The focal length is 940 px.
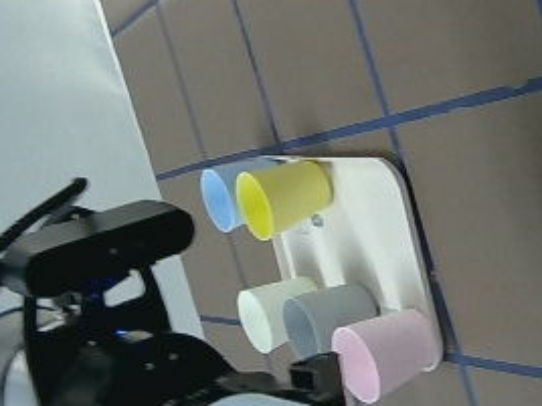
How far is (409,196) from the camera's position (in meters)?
0.891

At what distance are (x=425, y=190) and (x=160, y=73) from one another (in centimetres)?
61.4

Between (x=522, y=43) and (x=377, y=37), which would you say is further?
(x=377, y=37)

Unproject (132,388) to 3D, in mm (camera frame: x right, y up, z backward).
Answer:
(-56, -76, -389)

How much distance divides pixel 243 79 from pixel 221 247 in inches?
12.51

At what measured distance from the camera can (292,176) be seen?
3.296 ft

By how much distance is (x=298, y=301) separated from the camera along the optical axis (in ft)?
3.322

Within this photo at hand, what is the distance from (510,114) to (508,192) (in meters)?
0.069

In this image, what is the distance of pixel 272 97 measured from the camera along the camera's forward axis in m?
1.078

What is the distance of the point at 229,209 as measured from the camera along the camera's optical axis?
1.096 metres

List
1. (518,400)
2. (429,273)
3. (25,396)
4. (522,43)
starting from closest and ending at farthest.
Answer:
(25,396) < (522,43) < (518,400) < (429,273)

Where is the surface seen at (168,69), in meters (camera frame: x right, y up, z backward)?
(-0.144, 0.189, -1.328)

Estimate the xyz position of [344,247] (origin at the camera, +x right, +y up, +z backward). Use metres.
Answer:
(0.081, -0.048, -1.029)

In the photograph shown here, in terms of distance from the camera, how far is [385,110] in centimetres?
88.0

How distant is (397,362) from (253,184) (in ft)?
0.813

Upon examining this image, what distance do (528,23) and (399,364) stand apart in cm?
35.9

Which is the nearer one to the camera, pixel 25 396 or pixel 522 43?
pixel 25 396

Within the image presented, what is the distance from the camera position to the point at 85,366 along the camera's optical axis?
0.411m

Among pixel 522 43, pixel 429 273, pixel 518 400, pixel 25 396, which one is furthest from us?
pixel 429 273

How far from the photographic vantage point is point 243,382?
0.380m

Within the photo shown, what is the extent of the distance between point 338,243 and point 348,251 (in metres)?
0.019

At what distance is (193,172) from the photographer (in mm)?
1370
